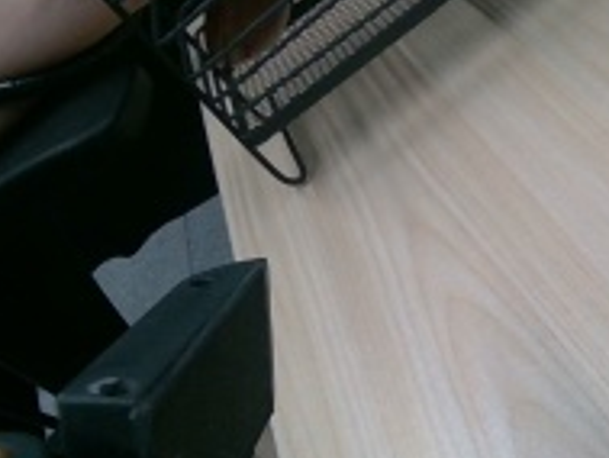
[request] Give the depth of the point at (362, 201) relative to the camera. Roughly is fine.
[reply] The point at (362, 201) sits 10 in from the camera.
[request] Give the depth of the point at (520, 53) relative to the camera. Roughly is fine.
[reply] The point at (520, 53) sits 10 in from the camera.
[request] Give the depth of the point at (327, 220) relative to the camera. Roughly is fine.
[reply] The point at (327, 220) sits 10 in from the camera.
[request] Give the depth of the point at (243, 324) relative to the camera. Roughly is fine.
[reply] The point at (243, 324) sits 4 in from the camera.
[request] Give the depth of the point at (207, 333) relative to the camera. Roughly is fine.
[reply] The point at (207, 333) sits 3 in from the camera.
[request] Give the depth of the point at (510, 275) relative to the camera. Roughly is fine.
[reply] The point at (510, 275) sits 7 in from the camera.
